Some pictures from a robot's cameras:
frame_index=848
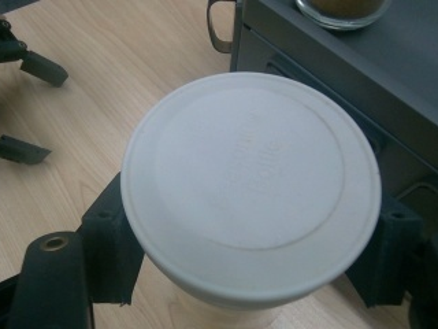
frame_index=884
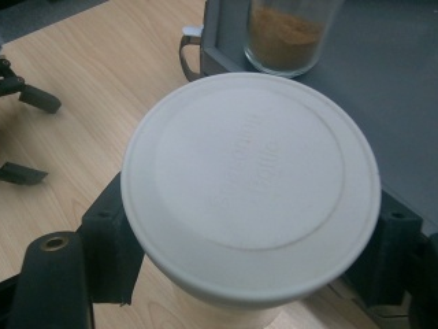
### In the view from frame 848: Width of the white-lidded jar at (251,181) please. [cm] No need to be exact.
6

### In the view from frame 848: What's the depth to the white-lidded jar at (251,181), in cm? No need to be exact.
7

